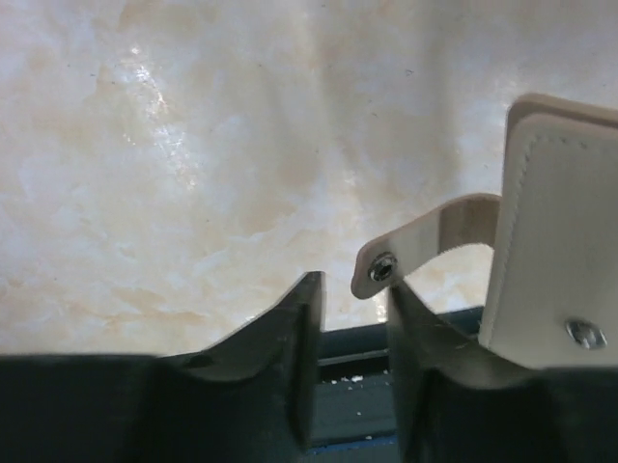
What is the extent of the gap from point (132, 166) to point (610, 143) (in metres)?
0.196

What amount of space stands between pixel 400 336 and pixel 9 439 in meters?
0.077

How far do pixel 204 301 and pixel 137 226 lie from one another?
0.180 ft

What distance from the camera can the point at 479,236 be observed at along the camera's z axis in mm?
118

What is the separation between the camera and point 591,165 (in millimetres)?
67

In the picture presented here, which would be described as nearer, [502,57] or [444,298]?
[502,57]

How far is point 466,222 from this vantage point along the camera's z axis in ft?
0.387

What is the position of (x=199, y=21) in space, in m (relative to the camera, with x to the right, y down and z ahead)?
(-0.044, -0.085, 0.173)

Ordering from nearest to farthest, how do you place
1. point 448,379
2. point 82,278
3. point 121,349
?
1. point 448,379
2. point 82,278
3. point 121,349

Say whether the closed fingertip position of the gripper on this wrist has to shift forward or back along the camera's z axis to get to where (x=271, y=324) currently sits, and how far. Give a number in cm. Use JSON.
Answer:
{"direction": "back", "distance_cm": 5.1}

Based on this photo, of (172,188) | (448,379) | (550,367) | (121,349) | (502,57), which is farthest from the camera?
(121,349)

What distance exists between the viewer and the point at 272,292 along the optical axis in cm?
23.7

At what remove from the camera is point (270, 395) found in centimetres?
6.0

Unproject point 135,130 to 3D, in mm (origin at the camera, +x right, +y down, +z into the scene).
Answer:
(-78, -46, 198)

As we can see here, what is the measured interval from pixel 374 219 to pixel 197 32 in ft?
0.374

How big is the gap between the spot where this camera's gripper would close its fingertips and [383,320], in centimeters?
10.3

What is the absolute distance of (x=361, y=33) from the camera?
169 mm

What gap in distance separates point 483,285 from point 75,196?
0.711 ft

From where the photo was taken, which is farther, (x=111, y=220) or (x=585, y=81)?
(x=111, y=220)

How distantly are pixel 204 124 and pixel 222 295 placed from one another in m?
0.096

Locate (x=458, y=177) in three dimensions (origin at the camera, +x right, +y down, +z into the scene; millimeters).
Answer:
(72, -26, 195)

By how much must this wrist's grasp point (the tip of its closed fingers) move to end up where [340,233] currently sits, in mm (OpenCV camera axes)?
(1, -18, 67)

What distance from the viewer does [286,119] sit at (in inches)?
7.43

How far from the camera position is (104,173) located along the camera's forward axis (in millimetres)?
209

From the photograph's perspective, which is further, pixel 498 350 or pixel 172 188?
pixel 172 188

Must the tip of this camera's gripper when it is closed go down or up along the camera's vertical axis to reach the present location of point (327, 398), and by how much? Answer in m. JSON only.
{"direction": "down", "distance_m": 0.091}

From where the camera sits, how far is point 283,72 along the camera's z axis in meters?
0.179
